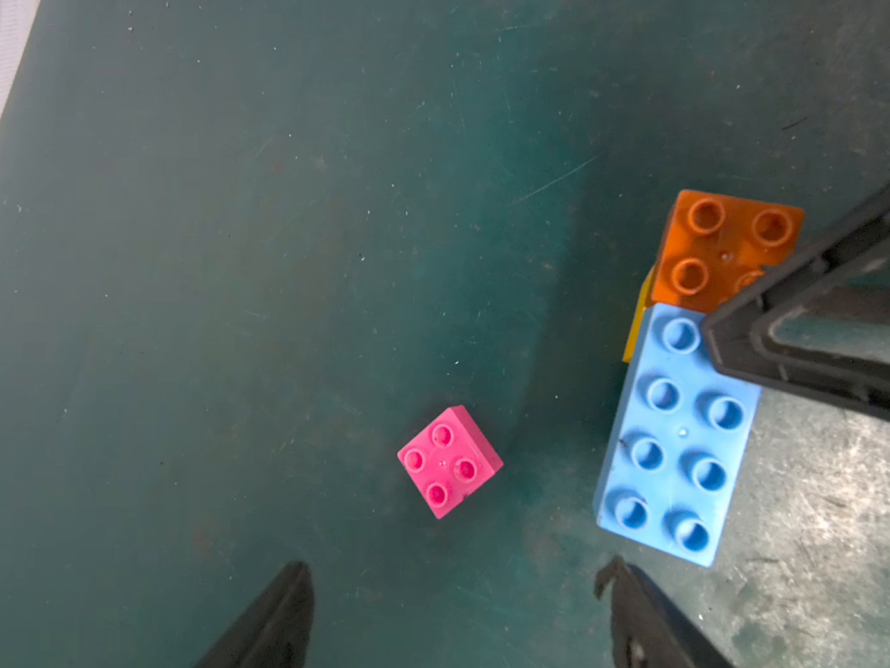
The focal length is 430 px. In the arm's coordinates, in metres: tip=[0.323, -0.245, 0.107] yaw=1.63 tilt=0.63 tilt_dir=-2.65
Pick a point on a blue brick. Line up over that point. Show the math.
Blue brick: at (686, 410)
Spot straight below the gripper: (525, 495)
Gap right in the picture ≈ 0.053 m
Gap up in the picture ≈ 0.037 m
Picture right, in the arm's axes = (cos(yaw), sin(yaw)) = (cos(1.63), sin(1.63)) = (-0.059, 0.998)
Picture up, in the arm's axes = (-sin(yaw), cos(yaw)) = (-0.998, -0.059)
Move = gap right × picture right + gap up × picture up = 0.053 × (-0.059, 0.998) + 0.037 × (-0.998, -0.059) = (-0.040, 0.051) m
New position = tip + move = (0.323, -0.245) + (-0.040, 0.051) = (0.283, -0.194) m
Distance to move = √((-0.040)² + 0.051²) = 0.065 m
Lined up already (within 0.02 m)? 0.065 ≥ 0.02, so no
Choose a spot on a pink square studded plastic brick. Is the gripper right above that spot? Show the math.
Pink square studded plastic brick: at (450, 460)
Spot straight below the gripper: (525, 495)
Gap right in the picture ≈ -0.027 m
Gap up in the picture ≈ 0.016 m
Picture right, in the arm's axes = (cos(yaw), sin(yaw)) = (cos(1.63), sin(1.63)) = (-0.059, 0.998)
Picture up, in the arm's axes = (-sin(yaw), cos(yaw)) = (-0.998, -0.059)
Move = gap right × picture right + gap up × picture up = -0.027 × (-0.059, 0.998) + 0.016 × (-0.998, -0.059) = (-0.014, -0.028) m
New position = tip + move = (0.323, -0.245) + (-0.014, -0.028) = (0.309, -0.273) m
Distance to move = √((-0.014)² + (-0.028)²) = 0.031 m
Lined up (within 0.02 m)? 0.031 ≥ 0.02, so no
